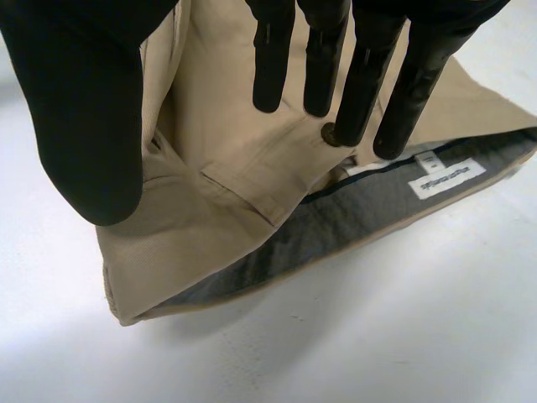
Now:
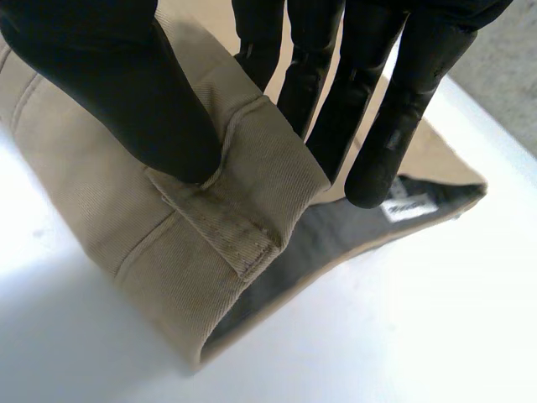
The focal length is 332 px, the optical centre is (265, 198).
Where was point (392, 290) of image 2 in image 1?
[494, 212]
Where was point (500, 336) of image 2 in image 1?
out of view
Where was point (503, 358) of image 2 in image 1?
out of view
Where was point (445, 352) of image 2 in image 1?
out of view
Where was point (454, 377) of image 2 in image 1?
out of view
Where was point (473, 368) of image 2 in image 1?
out of view
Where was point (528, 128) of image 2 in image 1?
out of view
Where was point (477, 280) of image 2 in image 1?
out of view
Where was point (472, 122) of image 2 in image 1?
out of view
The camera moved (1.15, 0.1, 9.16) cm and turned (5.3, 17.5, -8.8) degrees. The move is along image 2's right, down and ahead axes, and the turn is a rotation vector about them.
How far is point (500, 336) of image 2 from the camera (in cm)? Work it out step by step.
In image 1: out of view, so can't triangulate
Depth by eye ≈ 22.5 cm
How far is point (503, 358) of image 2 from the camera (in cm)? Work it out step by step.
In image 1: out of view, so can't triangulate
Depth by eye ≈ 21.4 cm
